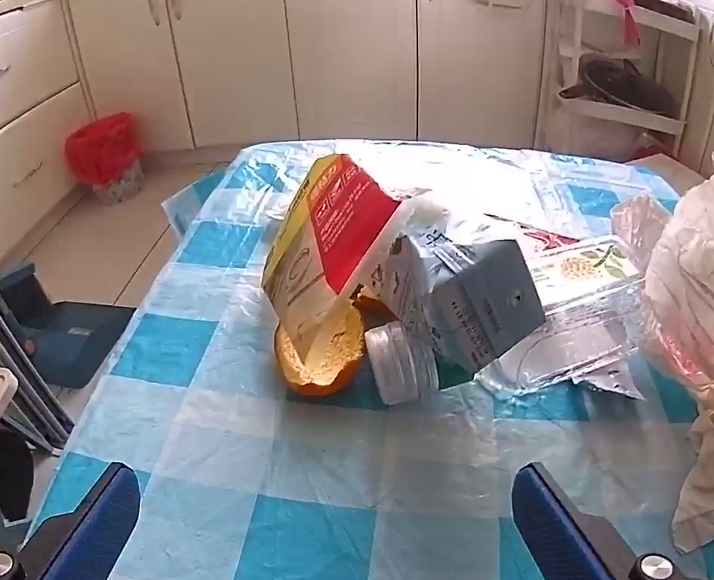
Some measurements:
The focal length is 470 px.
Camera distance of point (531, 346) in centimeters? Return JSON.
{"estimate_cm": 24.9}

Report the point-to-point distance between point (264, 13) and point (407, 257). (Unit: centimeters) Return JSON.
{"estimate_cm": 129.3}

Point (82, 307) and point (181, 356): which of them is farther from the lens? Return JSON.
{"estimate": "point (82, 307)"}

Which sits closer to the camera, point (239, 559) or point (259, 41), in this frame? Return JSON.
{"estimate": "point (239, 559)"}

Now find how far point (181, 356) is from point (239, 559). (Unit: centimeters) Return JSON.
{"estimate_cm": 13.5}

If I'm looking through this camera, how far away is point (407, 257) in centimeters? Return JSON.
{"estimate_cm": 20.5}

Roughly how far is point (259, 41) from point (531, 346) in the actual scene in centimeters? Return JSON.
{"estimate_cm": 131.3}

